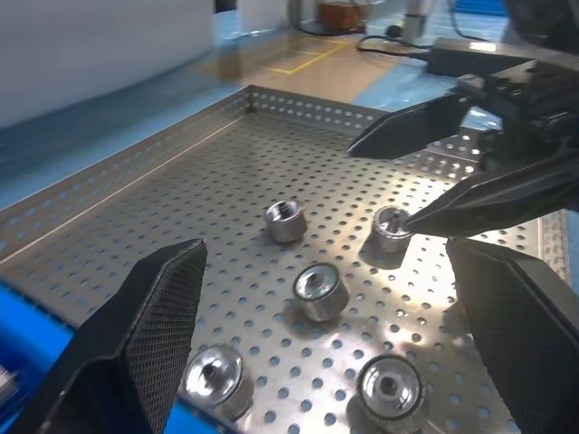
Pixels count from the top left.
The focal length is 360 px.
Prompt: Report the depth value at the surface at (350, 183).
Options: 38.2 cm | 58.0 cm
Response: 38.2 cm

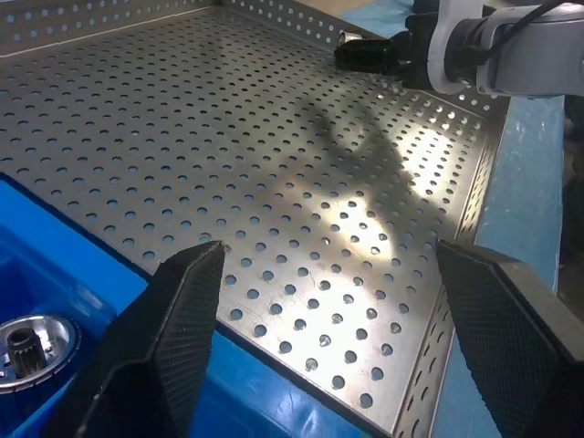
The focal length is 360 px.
Prompt: Report the depth value at the surface at (172, 370).
Options: 1.6 cm | 6.6 cm | 3.2 cm
Response: 6.6 cm

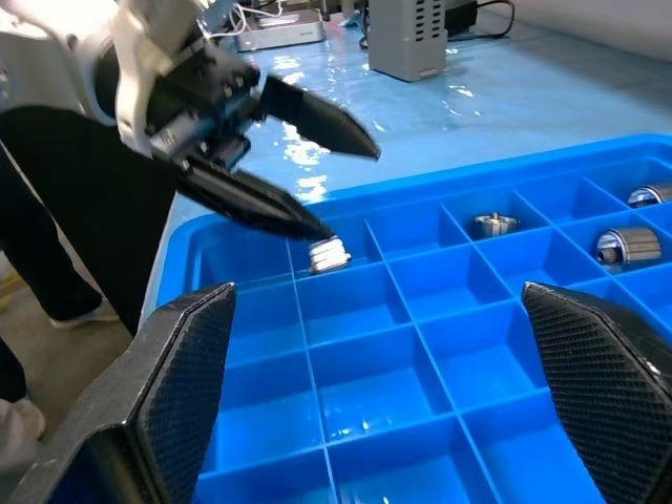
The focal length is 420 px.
Prompt: Report the depth value at the surface at (21, 72).
Options: 4.4 cm | 20.7 cm | 9.5 cm | 2.0 cm
Response: 20.7 cm

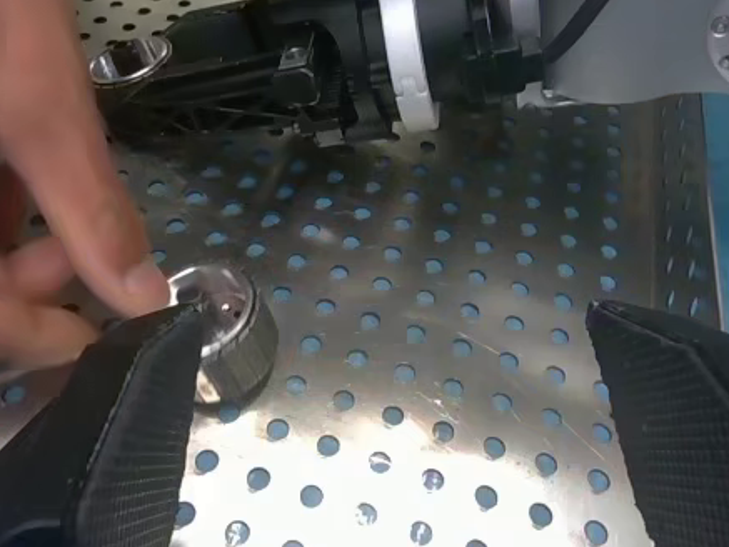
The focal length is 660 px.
Prompt: Report the depth value at the surface at (376, 92).
Options: 10.0 cm | 20.6 cm
Response: 20.6 cm

